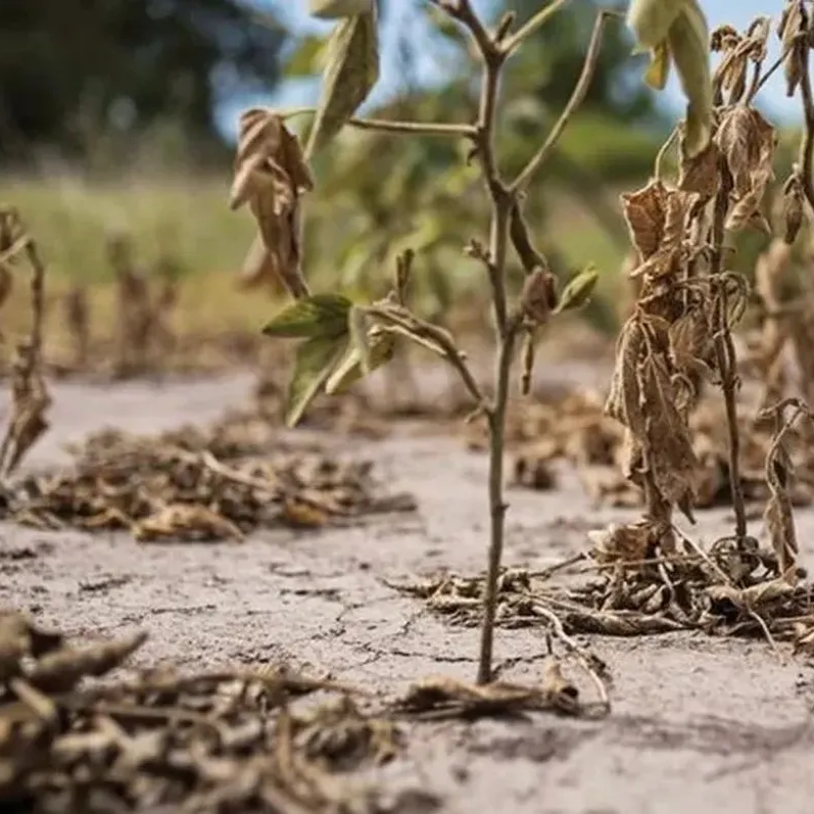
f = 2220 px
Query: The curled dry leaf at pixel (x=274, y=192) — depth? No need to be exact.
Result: 115 cm.
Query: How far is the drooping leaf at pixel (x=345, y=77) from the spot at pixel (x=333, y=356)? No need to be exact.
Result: 15 cm.
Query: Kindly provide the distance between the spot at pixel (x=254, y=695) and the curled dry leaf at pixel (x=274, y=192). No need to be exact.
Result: 26 cm.
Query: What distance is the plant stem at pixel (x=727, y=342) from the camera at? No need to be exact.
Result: 131 cm.
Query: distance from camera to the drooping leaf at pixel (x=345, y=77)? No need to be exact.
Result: 113 cm.
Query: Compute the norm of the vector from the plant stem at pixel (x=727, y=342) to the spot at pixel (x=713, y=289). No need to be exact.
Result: 3 cm.
